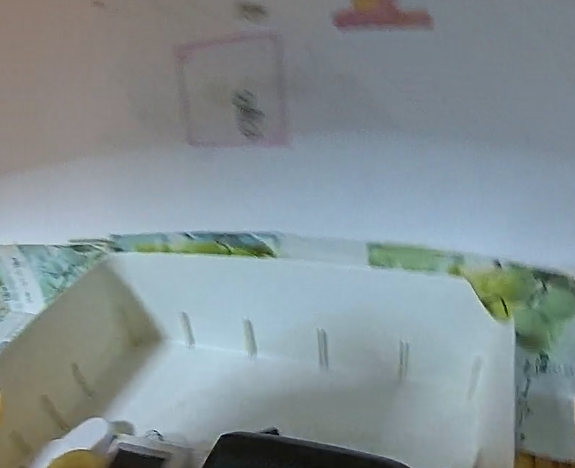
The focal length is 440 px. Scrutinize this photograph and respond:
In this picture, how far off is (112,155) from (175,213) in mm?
72

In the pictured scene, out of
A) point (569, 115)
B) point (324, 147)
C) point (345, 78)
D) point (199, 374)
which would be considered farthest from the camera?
point (199, 374)

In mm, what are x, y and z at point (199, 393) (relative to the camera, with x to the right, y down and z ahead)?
(-68, 119, 321)

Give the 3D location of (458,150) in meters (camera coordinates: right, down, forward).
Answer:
(0.093, -0.051, 0.234)

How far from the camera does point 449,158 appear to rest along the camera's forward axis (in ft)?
0.782

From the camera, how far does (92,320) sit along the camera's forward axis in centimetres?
34.3

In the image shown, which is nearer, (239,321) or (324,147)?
(324,147)

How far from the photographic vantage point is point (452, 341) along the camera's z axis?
0.276 m

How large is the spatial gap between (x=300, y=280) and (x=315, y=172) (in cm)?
7.6

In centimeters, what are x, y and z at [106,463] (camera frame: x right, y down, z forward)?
(-11.7, 13.6, 23.6)

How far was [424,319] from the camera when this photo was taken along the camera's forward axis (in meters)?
0.279

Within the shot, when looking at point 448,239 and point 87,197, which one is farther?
point 87,197

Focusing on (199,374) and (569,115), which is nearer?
(569,115)

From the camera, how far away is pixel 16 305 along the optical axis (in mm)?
497

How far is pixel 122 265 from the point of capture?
365 millimetres

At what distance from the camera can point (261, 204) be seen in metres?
0.301

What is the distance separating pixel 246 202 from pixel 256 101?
71 millimetres

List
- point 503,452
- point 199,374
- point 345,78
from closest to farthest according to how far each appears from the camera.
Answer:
point 503,452, point 345,78, point 199,374

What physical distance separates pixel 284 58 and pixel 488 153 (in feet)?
0.412

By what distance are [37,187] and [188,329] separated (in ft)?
0.672

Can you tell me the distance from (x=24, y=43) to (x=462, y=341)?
0.420m

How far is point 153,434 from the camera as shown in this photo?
11.25 inches

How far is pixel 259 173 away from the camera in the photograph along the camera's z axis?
292 millimetres
